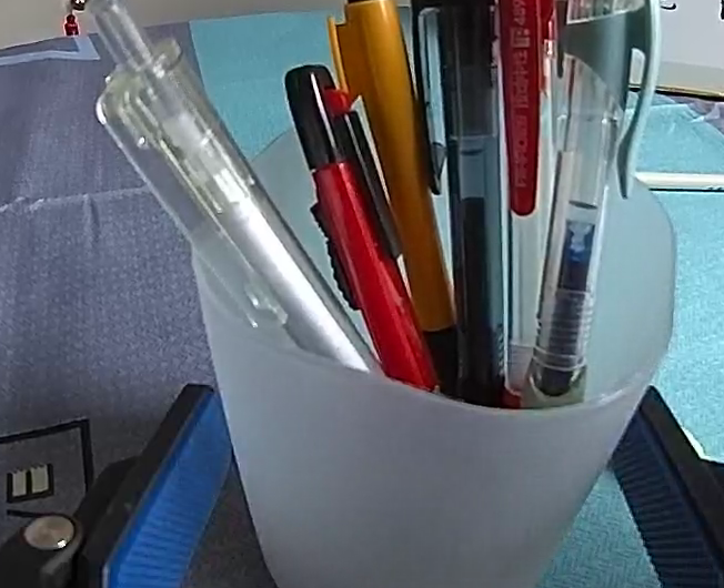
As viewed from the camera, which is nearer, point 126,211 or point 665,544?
point 665,544

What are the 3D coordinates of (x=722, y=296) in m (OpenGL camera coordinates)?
(0.135, -0.003, -0.231)

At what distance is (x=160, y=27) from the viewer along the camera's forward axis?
0.403 meters

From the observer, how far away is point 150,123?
78mm

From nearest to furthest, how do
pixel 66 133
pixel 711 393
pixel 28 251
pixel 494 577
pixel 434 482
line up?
pixel 434 482
pixel 494 577
pixel 711 393
pixel 28 251
pixel 66 133

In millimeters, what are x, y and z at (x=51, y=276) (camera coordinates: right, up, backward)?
(-111, 4, -226)

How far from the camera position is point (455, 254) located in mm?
113

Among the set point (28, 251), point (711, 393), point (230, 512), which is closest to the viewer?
point (230, 512)

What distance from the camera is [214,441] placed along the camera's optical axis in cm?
11.6

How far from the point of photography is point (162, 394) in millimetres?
192

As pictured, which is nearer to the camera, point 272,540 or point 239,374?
point 239,374

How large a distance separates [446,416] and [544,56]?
6.2cm

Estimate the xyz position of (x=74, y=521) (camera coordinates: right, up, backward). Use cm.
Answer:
(-3.8, -3.1, -8.1)

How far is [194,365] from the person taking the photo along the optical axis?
20.2 centimetres

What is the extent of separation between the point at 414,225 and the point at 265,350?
4.4 centimetres

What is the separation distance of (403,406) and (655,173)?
244 millimetres

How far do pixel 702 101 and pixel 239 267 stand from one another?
13.88 inches

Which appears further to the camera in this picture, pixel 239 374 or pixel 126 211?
pixel 126 211

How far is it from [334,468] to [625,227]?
64 millimetres

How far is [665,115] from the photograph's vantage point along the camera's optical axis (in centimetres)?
32.8

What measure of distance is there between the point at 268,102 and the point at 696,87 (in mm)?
247

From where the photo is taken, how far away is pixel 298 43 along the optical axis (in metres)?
0.385

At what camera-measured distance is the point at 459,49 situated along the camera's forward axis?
0.344ft
